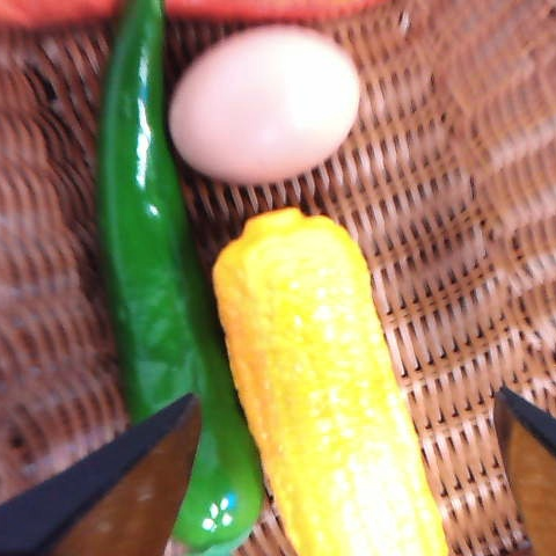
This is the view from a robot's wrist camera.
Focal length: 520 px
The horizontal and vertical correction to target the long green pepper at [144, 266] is 6.2 cm to the left and 1.9 cm up.
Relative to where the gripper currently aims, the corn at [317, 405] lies 0.9 cm to the left and 1.2 cm down.
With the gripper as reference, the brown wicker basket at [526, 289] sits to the right.
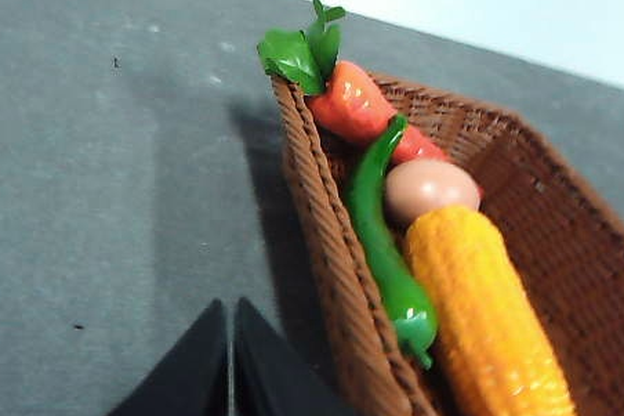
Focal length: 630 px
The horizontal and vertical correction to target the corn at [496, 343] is 10.7 cm to the right and 8.7 cm down.
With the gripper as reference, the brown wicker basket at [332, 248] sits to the right.
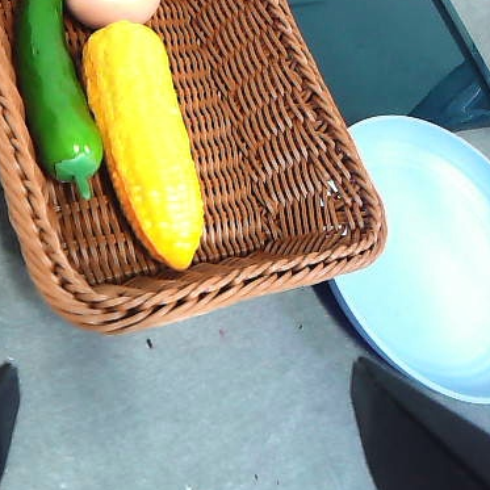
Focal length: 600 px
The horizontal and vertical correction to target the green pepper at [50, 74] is 7.2 cm to the left and 4.0 cm up.
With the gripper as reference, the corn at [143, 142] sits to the left.
